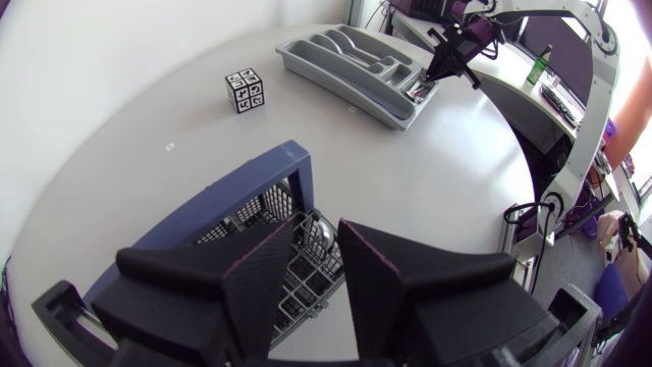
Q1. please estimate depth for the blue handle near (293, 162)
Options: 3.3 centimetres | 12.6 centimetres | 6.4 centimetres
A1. 12.6 centimetres

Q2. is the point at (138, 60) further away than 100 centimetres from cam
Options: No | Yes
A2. No

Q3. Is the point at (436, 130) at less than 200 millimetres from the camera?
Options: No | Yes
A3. No

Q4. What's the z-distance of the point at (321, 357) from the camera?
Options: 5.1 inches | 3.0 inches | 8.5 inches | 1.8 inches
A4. 8.5 inches

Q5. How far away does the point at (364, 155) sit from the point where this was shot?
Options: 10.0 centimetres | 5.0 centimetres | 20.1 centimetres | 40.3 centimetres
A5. 40.3 centimetres

